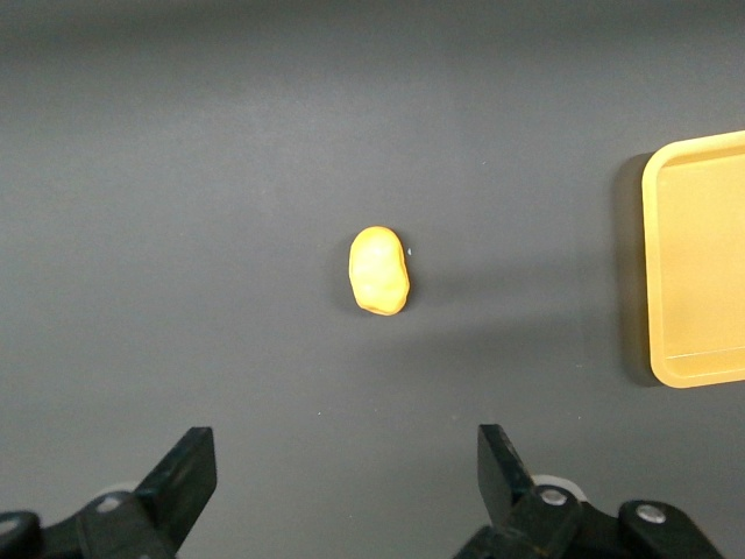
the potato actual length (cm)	9.1
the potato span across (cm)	6.1
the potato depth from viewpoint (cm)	44.5
